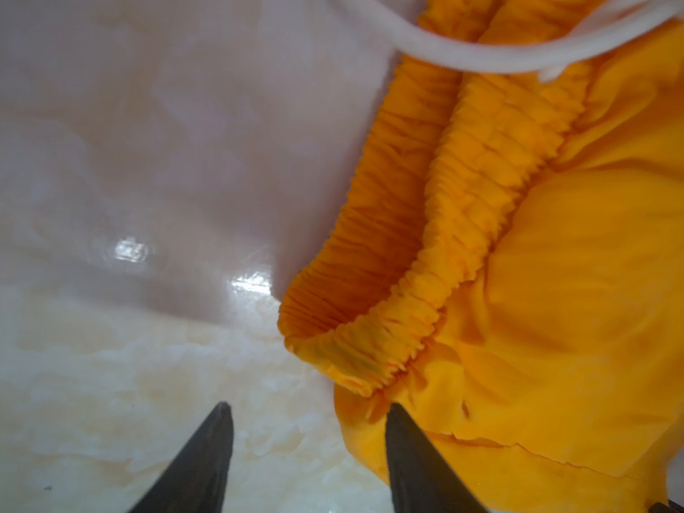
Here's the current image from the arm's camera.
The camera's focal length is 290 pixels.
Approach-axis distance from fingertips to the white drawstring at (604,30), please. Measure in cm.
Roughly 3.3 centimeters.

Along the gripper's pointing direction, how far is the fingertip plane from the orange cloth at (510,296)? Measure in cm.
Still 2.3 centimeters.

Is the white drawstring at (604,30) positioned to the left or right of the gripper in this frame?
Right for the white drawstring at (604,30).

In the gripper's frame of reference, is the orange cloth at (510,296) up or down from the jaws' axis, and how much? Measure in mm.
You'd move 30 millimeters up.

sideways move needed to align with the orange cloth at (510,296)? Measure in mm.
Should be 73 millimeters right.

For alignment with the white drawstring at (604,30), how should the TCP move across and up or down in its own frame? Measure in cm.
Move 8.2 centimeters right and 10.4 centimeters up.

